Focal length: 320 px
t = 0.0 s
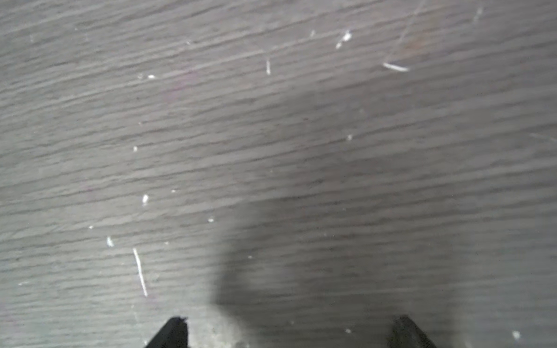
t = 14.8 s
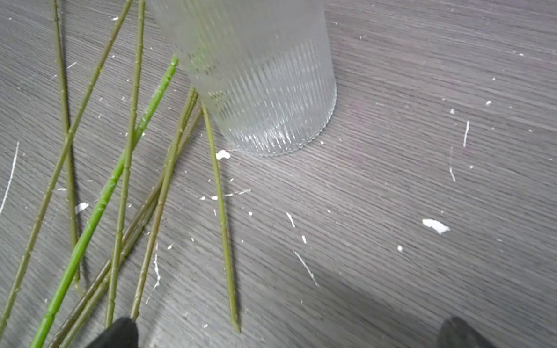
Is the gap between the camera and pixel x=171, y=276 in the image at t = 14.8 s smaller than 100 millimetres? No.
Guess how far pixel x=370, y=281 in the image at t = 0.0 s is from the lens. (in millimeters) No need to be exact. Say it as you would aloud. One hundred millimetres.
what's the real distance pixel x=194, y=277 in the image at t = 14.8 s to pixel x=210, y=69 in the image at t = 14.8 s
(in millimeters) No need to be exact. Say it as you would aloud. One hundred twelve millimetres.
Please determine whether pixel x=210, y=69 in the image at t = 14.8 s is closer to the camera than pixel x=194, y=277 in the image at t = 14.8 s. Yes.
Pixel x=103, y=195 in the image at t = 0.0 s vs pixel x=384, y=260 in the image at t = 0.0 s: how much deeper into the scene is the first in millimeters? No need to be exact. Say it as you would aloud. Twenty-three millimetres.
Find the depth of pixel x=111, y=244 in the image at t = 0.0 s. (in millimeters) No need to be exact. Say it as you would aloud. One hundred twenty-two millimetres.
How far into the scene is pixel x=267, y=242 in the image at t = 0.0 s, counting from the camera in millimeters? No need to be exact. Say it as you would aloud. One hundred seven millimetres.
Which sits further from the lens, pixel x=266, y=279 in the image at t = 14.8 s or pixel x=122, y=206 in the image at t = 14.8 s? Pixel x=122, y=206 in the image at t = 14.8 s.
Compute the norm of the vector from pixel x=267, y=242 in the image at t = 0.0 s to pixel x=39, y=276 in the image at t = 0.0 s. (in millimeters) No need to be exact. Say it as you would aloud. Ninety-five millimetres.
